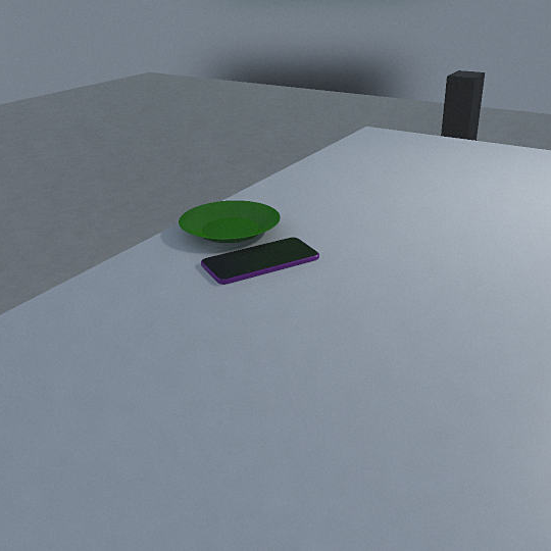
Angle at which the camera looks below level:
28 degrees
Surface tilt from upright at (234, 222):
90 degrees
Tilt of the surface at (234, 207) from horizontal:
28 degrees
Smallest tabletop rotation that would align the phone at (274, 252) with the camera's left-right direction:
28 degrees
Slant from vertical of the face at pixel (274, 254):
90 degrees
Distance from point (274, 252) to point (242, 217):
15.6 centimetres
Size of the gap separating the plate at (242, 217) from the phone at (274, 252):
1.6 centimetres
